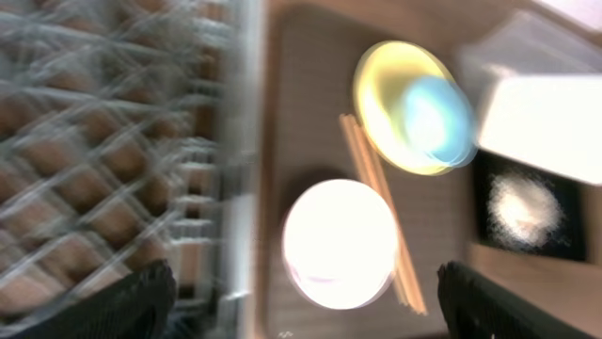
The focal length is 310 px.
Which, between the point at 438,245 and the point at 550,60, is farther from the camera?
the point at 550,60

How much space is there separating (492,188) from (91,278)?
0.53 meters

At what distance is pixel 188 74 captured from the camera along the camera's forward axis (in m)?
0.30

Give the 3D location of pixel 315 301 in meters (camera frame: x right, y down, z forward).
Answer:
(0.013, 0.138, 0.319)

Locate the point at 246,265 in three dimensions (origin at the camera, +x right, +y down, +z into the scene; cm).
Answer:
(-3.7, 6.3, 20.1)

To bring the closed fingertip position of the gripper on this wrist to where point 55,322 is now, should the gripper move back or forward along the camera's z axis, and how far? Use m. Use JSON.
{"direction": "back", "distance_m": 0.036}

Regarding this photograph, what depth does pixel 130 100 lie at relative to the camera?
27.1 centimetres

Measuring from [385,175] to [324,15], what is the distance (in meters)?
0.22

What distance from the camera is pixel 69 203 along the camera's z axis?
0.24 m

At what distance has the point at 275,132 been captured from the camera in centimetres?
33.4

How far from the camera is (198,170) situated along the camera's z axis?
28.5cm

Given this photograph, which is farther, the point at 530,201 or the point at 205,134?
the point at 530,201

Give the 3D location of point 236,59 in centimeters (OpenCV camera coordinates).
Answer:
(-5.9, -9.6, 26.7)

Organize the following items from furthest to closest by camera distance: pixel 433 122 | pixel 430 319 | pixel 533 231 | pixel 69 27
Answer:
pixel 533 231 > pixel 433 122 > pixel 430 319 > pixel 69 27

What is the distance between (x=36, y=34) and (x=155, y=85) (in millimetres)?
92

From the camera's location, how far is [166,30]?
295mm

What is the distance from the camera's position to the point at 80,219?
242 millimetres

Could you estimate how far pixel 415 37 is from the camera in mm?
472

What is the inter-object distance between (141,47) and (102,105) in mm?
68

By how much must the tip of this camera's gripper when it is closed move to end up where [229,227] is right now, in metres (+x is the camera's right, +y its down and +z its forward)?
(-0.054, 0.010, 0.135)

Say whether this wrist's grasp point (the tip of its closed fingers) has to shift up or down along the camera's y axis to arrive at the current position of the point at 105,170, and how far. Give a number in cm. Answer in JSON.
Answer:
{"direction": "up", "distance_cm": 3.3}

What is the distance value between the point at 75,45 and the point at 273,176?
8.15 inches

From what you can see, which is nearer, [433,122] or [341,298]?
[341,298]

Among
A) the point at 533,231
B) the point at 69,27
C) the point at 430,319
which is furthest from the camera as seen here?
the point at 533,231

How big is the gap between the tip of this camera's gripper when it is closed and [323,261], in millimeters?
184

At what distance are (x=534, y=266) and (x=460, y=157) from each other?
0.27 meters

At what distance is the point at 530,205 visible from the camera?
0.51m
